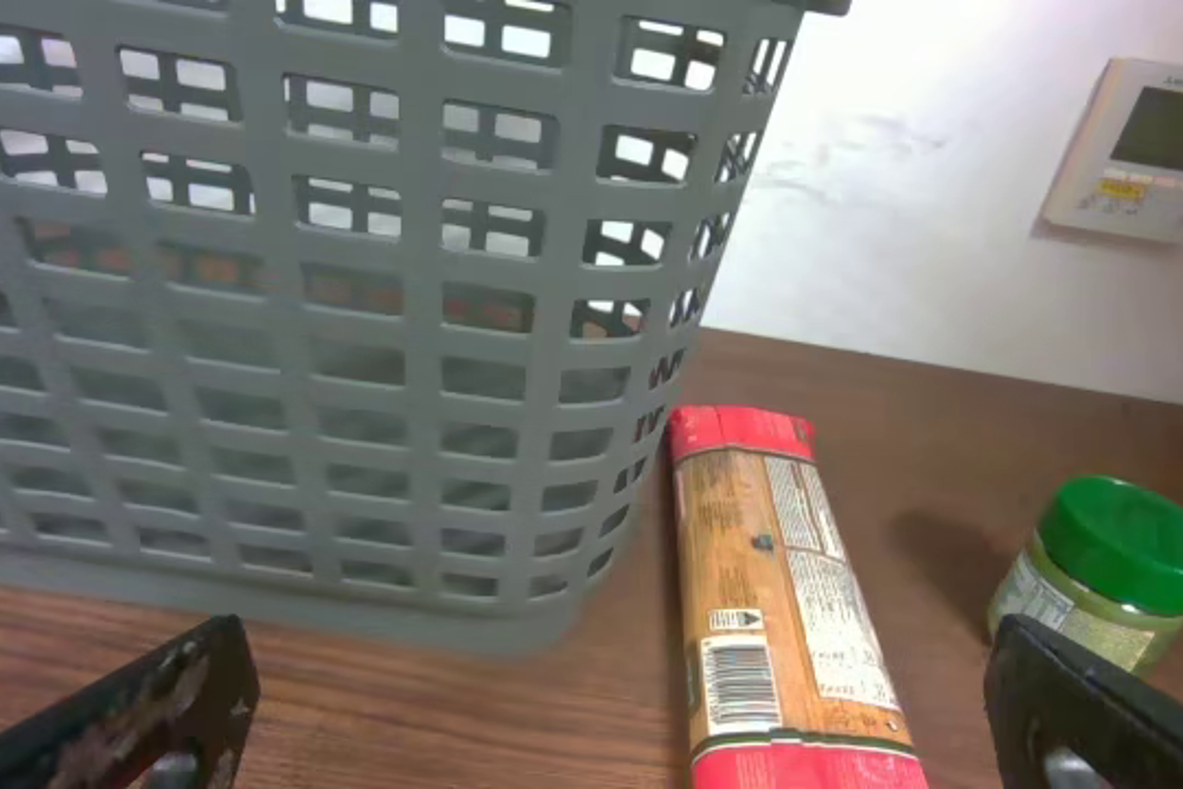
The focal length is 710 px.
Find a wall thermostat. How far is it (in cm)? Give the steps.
Location: (1164, 150)
Endpoints: (1147, 236), (1176, 66)
Size in the image = √((1176 − 1147)² + (236 − 66)²) = 172 px
Actual size ≈ 12.7 cm
Distance from the camera = focal length × actual size ÷ size in the image = 710 × 12.7 ÷ 172 = 52.4 cm
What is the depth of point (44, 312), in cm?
20.0
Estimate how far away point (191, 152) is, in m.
0.168
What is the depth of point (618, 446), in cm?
23.9
